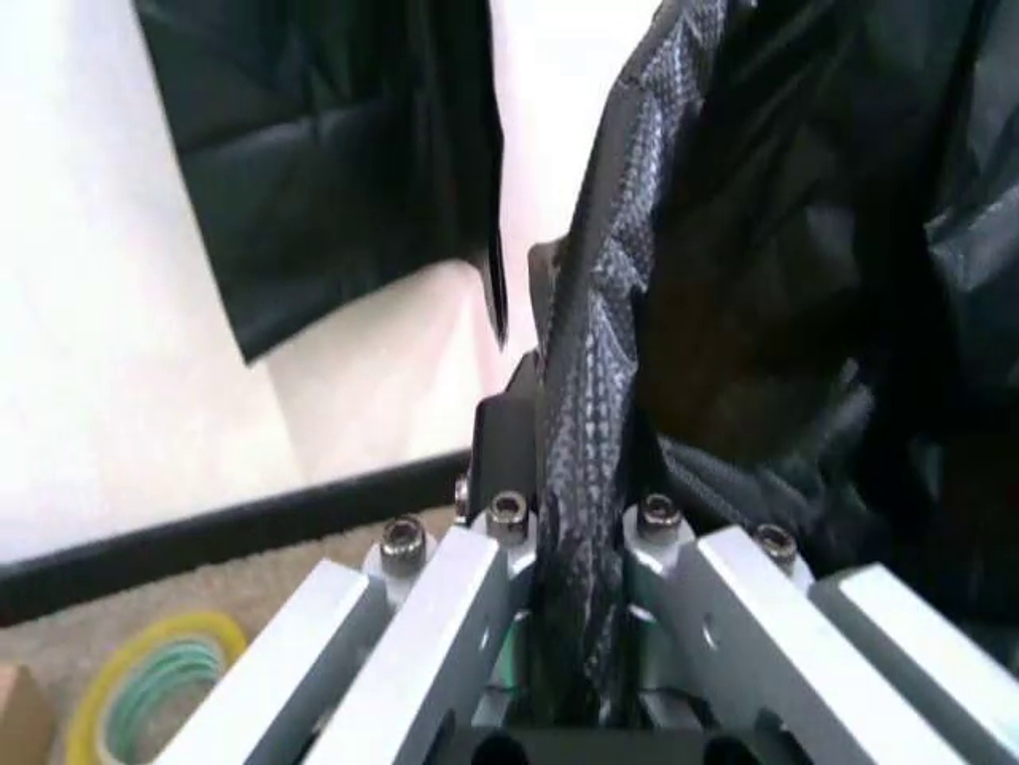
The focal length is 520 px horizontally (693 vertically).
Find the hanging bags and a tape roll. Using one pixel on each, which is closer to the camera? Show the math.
Hanging bags: at (317, 145), depth ≈ 37.7 cm
Tape roll: at (152, 684), depth ≈ 42.8 cm
Comparison: 37.7 < 42.8
Answer: hanging bags
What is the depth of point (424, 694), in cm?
6.1
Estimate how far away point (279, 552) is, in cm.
54.2
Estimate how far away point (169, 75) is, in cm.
30.7
